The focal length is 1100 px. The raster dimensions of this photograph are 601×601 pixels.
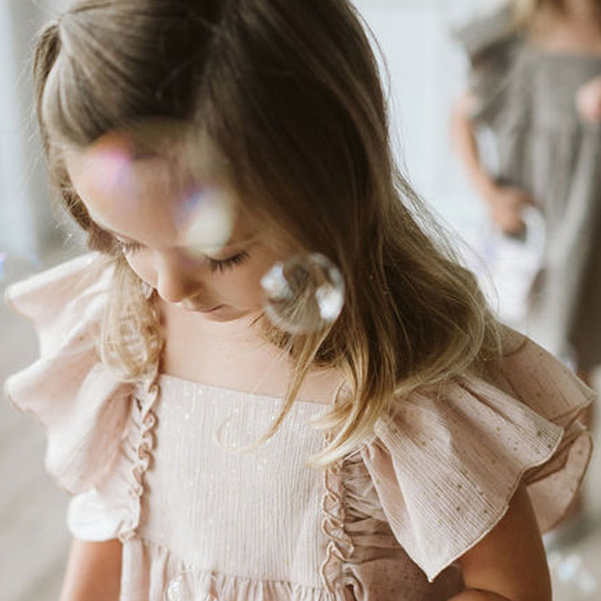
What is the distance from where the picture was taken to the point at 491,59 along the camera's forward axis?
191 centimetres

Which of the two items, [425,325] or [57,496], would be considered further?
[57,496]

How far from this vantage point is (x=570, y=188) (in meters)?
1.87

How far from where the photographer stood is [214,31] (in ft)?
1.86

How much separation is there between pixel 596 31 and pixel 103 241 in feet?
4.37

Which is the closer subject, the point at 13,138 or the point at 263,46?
the point at 263,46

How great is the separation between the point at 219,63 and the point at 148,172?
0.07 m

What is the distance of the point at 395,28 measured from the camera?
3329 mm

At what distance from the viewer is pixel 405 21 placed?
3.32m

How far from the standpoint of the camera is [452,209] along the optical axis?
342cm

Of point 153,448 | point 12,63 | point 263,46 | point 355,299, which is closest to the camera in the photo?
point 263,46

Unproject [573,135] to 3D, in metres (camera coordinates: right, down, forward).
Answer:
(0.45, -0.27, 1.85)

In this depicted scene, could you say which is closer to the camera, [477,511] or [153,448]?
[477,511]

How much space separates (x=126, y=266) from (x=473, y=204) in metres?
2.68

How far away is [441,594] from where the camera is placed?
77 centimetres

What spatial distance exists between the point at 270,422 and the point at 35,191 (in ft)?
9.23

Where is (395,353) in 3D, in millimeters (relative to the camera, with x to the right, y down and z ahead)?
(60, 33, 693)

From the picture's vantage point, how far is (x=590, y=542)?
1.89 meters

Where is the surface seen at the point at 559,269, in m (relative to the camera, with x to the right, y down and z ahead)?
(0.44, -0.05, 1.86)

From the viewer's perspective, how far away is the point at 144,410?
794mm

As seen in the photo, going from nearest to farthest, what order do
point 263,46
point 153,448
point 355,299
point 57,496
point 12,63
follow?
point 263,46, point 355,299, point 153,448, point 57,496, point 12,63

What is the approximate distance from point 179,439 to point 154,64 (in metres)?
0.31

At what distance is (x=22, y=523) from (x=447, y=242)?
1442mm
